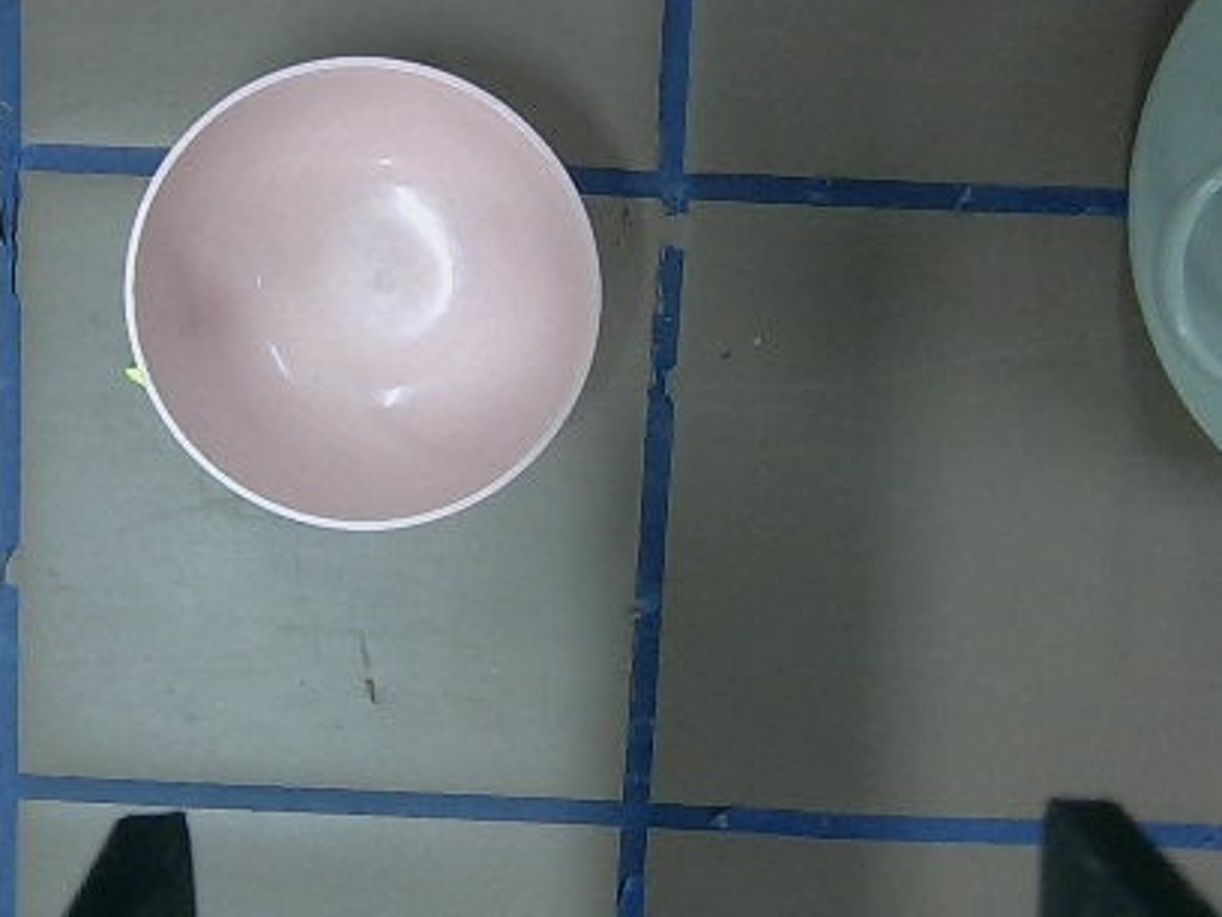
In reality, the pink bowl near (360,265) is 15.0 cm wide.
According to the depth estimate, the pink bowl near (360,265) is 49.5 cm from the camera.
